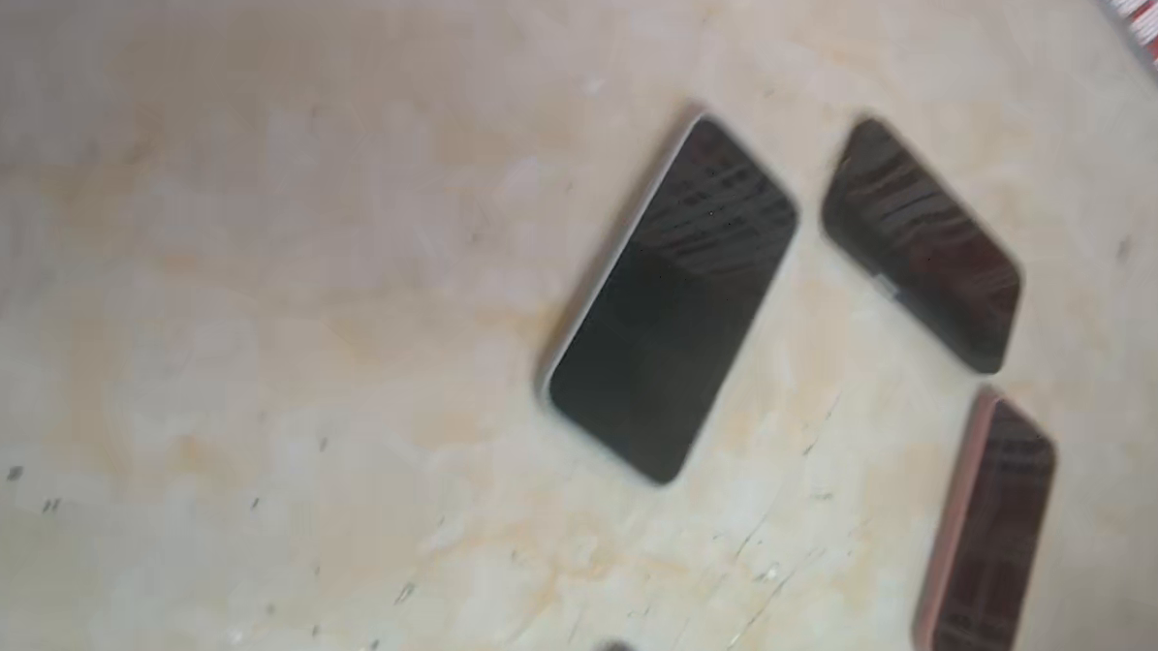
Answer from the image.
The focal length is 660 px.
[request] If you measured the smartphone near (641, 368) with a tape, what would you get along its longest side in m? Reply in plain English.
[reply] The length of the smartphone near (641, 368) is about 0.141 meters.
